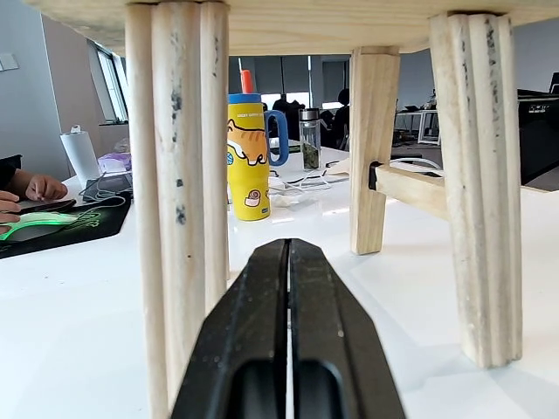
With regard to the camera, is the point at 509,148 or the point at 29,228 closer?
the point at 509,148

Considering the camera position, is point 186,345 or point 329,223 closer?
point 186,345

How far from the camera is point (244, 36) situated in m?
0.146

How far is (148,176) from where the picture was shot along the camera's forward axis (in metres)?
0.107

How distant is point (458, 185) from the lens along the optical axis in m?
0.146

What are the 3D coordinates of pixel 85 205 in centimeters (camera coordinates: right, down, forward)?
(-49.9, -5.8, 66.1)

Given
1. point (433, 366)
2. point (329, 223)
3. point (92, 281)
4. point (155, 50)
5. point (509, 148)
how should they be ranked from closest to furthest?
point (155, 50)
point (509, 148)
point (433, 366)
point (92, 281)
point (329, 223)

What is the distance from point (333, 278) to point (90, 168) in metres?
1.174

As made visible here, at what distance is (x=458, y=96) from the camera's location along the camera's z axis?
132 millimetres

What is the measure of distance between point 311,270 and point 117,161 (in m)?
1.280

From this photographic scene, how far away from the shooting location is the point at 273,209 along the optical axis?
1.720 ft

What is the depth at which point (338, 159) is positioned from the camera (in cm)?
99.9

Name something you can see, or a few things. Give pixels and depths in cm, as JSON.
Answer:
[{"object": "legs", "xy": [179, 200], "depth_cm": 10.8}, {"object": "crossbar", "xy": [418, 188], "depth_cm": 19.3}]

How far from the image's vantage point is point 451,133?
140mm

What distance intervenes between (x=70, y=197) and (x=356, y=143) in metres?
0.851

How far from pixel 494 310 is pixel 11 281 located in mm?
521

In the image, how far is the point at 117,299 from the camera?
0.287m

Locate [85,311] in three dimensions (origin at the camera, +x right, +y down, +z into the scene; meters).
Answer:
(-0.206, 0.085, 0.273)
